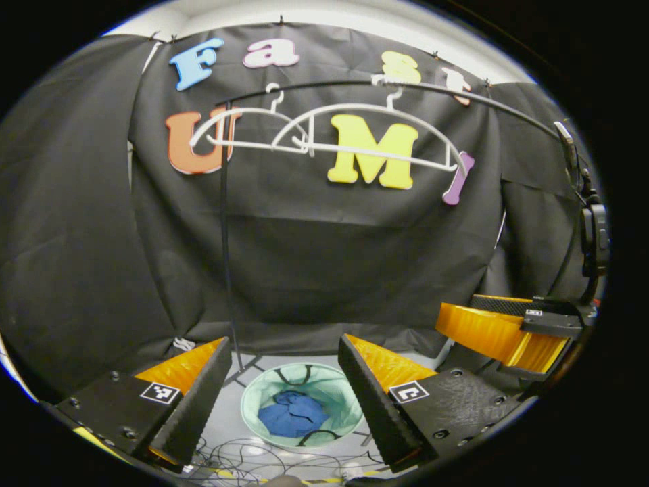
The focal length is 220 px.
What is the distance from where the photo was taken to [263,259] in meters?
0.784

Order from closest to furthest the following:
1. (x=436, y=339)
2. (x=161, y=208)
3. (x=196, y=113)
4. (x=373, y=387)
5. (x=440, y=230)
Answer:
(x=373, y=387)
(x=196, y=113)
(x=161, y=208)
(x=440, y=230)
(x=436, y=339)

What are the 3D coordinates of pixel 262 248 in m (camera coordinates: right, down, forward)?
(-0.225, 0.021, 0.764)

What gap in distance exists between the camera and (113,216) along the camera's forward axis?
49.7 centimetres

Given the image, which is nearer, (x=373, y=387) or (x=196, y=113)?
(x=373, y=387)

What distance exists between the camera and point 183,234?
2.258 feet

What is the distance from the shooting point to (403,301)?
933 millimetres

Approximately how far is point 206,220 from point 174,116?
471 mm

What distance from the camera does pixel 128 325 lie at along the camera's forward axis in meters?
0.556

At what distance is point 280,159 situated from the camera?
24.98 inches

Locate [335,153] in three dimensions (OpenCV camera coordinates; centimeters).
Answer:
(4.6, -32.8, 64.8)

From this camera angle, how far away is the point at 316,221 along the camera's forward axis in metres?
0.745

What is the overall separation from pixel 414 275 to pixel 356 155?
0.602 metres

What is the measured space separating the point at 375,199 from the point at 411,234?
0.736 ft

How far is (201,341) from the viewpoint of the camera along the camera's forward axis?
33.06 inches

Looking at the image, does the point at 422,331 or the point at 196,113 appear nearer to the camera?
the point at 196,113

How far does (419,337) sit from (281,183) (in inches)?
43.06
